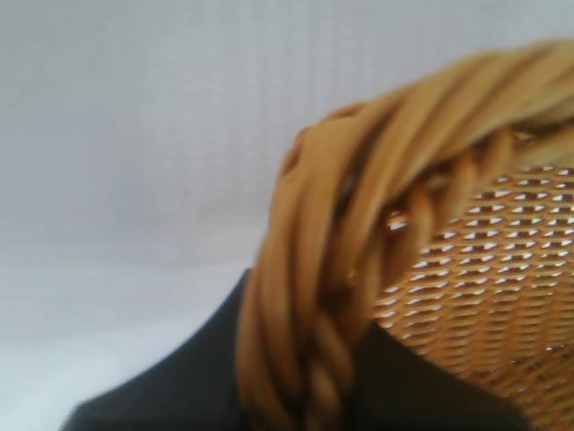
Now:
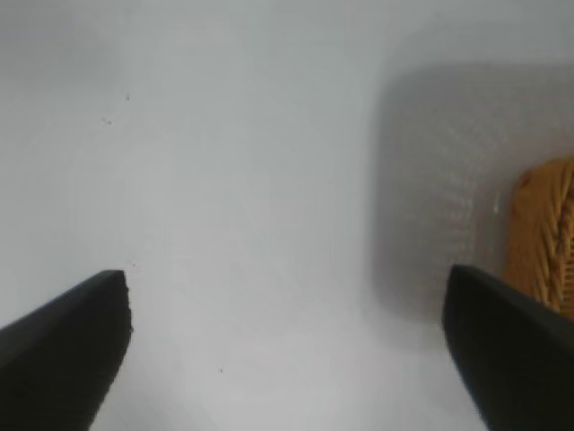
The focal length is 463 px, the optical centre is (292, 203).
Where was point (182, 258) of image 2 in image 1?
out of view
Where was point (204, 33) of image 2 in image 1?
out of view
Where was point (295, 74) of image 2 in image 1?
out of view
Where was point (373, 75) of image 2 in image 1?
out of view
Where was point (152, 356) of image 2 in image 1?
out of view
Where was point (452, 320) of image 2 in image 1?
on the gripper
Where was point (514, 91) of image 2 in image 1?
out of view
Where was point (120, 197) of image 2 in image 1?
out of view
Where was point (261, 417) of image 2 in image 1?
out of view
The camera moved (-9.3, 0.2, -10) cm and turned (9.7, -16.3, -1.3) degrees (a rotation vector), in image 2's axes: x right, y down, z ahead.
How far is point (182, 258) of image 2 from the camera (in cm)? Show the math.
Same point in image 1: out of view, so can't triangulate
Estimated depth ≈ 30.5 cm
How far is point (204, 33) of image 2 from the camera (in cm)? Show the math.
Same point in image 1: out of view, so can't triangulate
Estimated depth ≈ 27.1 cm
